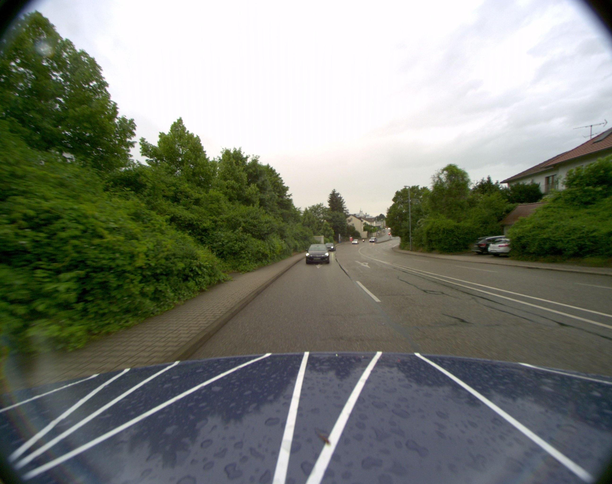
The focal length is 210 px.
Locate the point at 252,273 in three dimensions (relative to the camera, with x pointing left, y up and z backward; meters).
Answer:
(2.92, -1.52, -11.37)

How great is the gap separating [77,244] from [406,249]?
40.7 metres

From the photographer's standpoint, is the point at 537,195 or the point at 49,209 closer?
the point at 49,209

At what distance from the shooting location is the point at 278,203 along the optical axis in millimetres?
38242

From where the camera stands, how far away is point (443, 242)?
23.5 m

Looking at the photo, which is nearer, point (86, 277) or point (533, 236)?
point (86, 277)

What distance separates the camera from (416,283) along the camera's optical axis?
28.8 ft

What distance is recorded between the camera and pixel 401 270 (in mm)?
12835

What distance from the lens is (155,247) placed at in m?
4.90

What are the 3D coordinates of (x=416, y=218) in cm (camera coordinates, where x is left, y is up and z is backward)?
(-1723, 405, -3383)

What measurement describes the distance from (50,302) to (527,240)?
20.4 meters

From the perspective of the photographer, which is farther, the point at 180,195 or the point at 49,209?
the point at 180,195

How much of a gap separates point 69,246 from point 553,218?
21.2 m

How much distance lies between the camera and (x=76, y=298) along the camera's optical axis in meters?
3.45

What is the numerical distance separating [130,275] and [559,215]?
21003 mm

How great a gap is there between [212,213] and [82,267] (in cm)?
1016

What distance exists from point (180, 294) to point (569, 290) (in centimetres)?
1189

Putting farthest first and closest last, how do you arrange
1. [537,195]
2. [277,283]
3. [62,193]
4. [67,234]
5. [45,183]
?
[537,195] > [277,283] > [62,193] > [45,183] > [67,234]

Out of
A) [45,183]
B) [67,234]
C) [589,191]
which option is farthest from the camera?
[589,191]

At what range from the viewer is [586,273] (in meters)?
9.82

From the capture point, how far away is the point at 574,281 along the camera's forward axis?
8530 millimetres

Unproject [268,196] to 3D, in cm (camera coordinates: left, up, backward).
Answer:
(488, 602, -2681)

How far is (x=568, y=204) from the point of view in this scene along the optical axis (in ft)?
43.7
